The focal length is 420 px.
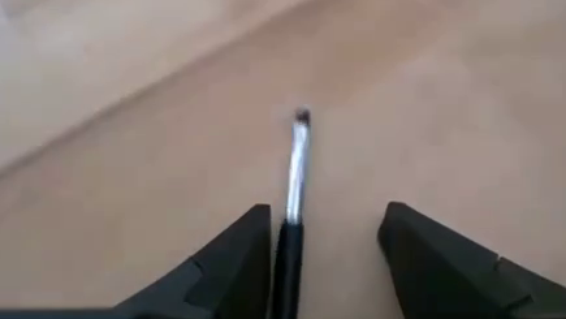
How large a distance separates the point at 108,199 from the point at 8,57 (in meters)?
0.055

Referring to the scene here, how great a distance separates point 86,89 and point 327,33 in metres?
0.066

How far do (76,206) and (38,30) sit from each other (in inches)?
2.27

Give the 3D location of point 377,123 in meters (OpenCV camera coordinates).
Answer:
(0.024, -0.009, 0.105)

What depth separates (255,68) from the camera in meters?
0.113

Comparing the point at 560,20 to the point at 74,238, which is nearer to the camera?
the point at 74,238

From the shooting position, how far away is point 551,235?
0.091 meters

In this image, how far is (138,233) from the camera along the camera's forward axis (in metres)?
0.093

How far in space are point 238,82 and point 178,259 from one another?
0.047 meters

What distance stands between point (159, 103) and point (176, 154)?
16 millimetres

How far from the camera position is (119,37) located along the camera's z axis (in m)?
0.119

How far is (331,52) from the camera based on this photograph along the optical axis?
115mm

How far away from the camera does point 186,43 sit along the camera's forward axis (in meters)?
0.117

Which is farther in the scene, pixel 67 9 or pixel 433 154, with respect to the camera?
pixel 67 9

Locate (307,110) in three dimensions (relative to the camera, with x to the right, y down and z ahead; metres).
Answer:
(0.006, -0.012, 0.106)

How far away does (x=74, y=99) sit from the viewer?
11.0cm

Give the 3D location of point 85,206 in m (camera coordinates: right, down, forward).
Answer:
(-0.045, 0.011, 0.097)

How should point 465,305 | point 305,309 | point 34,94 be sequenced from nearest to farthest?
point 465,305
point 305,309
point 34,94

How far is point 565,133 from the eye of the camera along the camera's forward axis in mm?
102

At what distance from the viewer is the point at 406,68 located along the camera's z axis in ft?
0.367

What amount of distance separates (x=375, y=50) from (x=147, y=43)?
0.063 meters

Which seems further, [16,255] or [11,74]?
[11,74]

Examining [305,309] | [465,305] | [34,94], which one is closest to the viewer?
[465,305]
